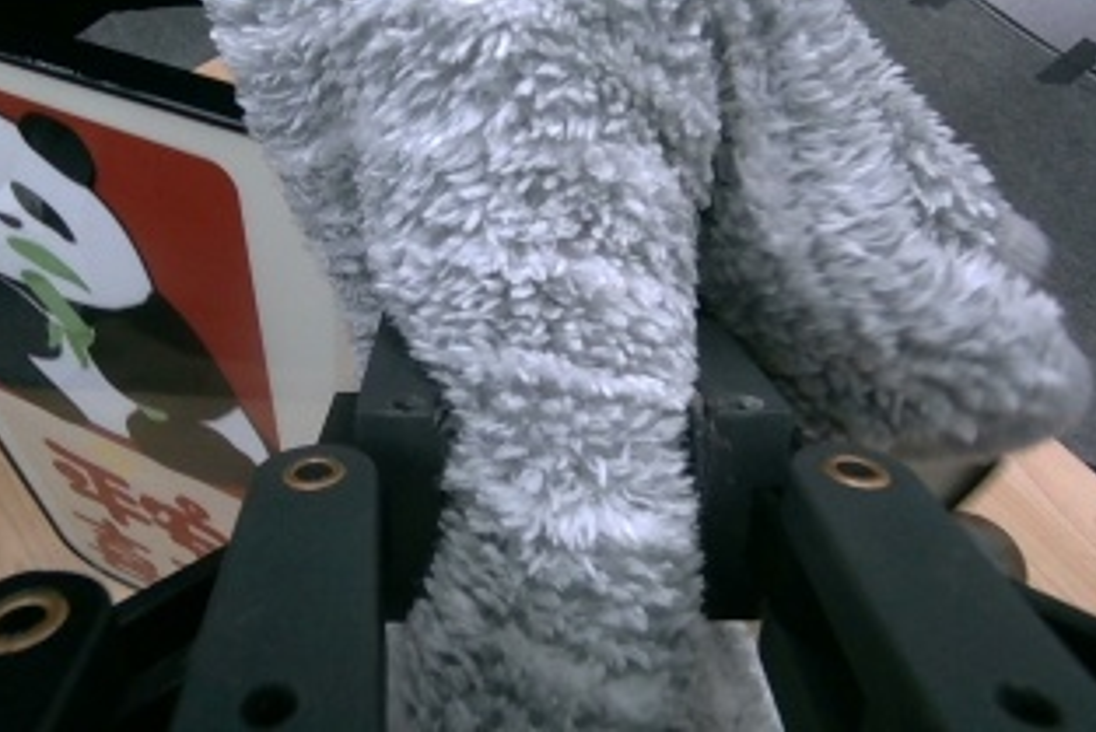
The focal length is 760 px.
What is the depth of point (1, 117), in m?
0.172
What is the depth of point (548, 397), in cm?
7.6
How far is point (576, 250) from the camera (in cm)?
7.7
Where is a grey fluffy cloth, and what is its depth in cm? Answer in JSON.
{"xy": [597, 127], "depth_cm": 7.6}
